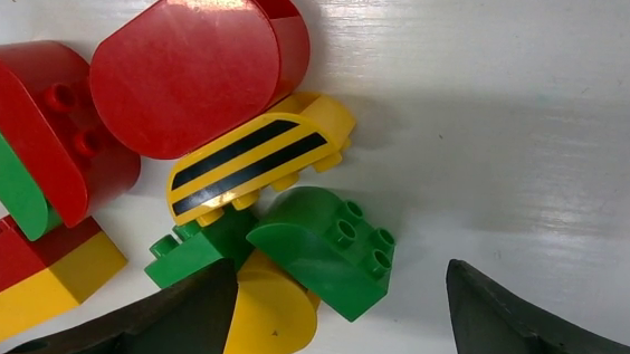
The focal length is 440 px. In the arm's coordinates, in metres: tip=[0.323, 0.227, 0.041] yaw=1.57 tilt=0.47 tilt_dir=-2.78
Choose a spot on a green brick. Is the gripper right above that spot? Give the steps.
Green brick: pixel (191, 252)
Where the gripper would land: (339, 269)
Gap right in the picture ≈ -0.052 m
Gap up in the picture ≈ 0.004 m
Picture right, in the arm's axes = (cos(yaw), sin(yaw)) = (cos(1.57), sin(1.57)) = (0.001, 1.000)
Picture up, in the arm's axes = (-sin(yaw), cos(yaw)) = (-1.000, 0.001)
Move = gap right * picture right + gap up * picture up = -0.052 * (0.001, 1.000) + 0.004 * (-1.000, 0.001) = (-0.004, -0.052) m
Goal = tip + move = (0.323, 0.227) + (-0.004, -0.052) = (0.319, 0.175) m
Length of the move = sqrt((-0.004)^2 + (-0.052)^2) = 0.052 m
Lined up (within 0.02 m)? 0.052 >= 0.02, so no
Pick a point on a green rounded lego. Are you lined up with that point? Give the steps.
Green rounded lego: pixel (325, 250)
Where the gripper would land: (339, 269)
Gap right in the picture ≈ -0.004 m
Gap up in the picture ≈ 0.009 m
Picture right, in the arm's axes = (cos(yaw), sin(yaw)) = (cos(1.57), sin(1.57)) = (0.001, 1.000)
Picture up, in the arm's axes = (-sin(yaw), cos(yaw)) = (-1.000, 0.001)
Move = gap right * picture right + gap up * picture up = -0.004 * (0.001, 1.000) + 0.009 * (-1.000, 0.001) = (-0.009, -0.004) m
Goal = tip + move = (0.323, 0.227) + (-0.009, -0.004) = (0.314, 0.223) m
Length of the move = sqrt((-0.009)^2 + (-0.004)^2) = 0.010 m
Lined up (within 0.02 m)? 0.010 < 0.02, so yes
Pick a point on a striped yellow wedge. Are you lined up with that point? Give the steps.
Striped yellow wedge: pixel (251, 161)
Where the gripper would land: (339, 269)
Gap right in the picture ≈ -0.025 m
Gap up in the picture ≈ 0.038 m
Picture right, in the arm's axes = (cos(yaw), sin(yaw)) = (cos(1.57), sin(1.57)) = (0.001, 1.000)
Picture up, in the arm's axes = (-sin(yaw), cos(yaw)) = (-1.000, 0.001)
Move = gap right * picture right + gap up * picture up = -0.025 * (0.001, 1.000) + 0.038 * (-1.000, 0.001) = (-0.038, -0.025) m
Goal = tip + move = (0.323, 0.227) + (-0.038, -0.025) = (0.285, 0.202) m
Length of the move = sqrt((-0.038)^2 + (-0.025)^2) = 0.045 m
Lined up (within 0.02 m)? 0.045 >= 0.02, so no
